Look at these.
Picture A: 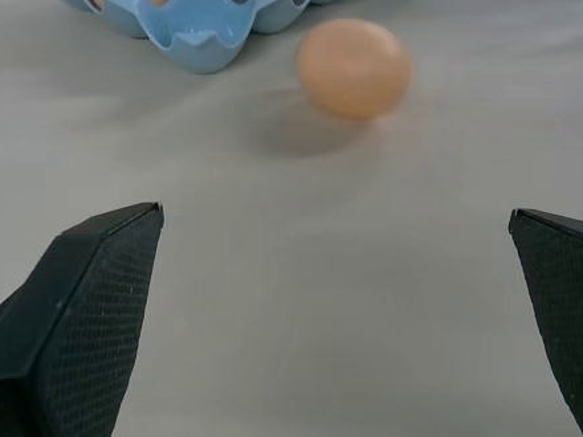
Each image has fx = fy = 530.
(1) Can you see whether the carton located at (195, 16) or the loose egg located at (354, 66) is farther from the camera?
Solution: carton
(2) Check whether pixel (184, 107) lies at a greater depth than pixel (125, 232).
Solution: yes
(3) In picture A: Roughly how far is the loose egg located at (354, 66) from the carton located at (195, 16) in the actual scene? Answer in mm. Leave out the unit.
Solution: 89
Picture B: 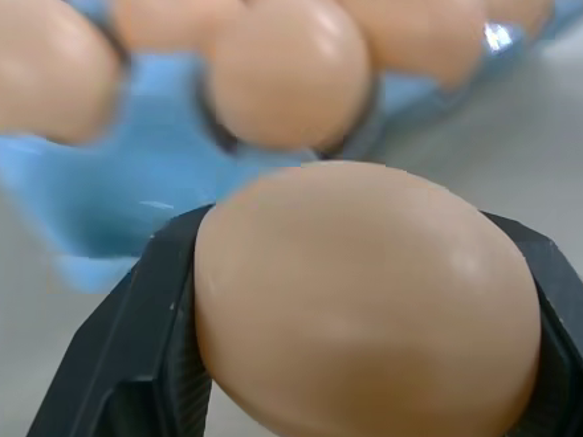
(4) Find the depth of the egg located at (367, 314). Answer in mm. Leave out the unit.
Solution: 62
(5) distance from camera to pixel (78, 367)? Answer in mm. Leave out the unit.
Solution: 62
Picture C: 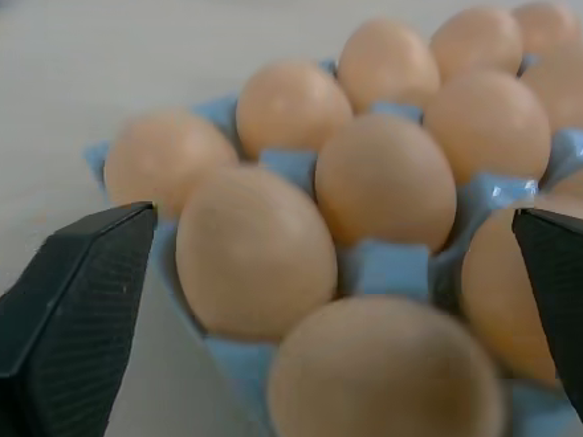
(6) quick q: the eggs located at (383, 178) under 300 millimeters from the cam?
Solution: yes
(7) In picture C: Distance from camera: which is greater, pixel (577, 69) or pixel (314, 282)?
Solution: pixel (577, 69)
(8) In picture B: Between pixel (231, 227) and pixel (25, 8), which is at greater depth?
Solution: pixel (25, 8)
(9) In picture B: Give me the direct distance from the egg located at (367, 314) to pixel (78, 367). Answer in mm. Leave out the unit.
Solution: 34
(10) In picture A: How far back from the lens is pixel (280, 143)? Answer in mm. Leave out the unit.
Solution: 208
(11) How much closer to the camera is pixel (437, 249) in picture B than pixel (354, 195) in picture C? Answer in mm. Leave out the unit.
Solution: 72
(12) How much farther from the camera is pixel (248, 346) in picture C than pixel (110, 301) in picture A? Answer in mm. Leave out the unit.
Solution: 40
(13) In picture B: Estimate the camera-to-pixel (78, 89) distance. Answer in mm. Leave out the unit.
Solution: 135
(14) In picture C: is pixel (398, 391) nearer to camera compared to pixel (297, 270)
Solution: yes
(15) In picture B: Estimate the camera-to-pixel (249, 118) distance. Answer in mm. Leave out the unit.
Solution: 126
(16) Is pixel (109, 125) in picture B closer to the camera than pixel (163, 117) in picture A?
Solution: yes
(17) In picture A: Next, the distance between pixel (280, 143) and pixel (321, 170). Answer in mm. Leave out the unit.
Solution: 22
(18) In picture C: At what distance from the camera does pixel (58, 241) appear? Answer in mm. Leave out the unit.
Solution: 76
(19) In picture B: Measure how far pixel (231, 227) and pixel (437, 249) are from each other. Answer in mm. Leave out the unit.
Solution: 28
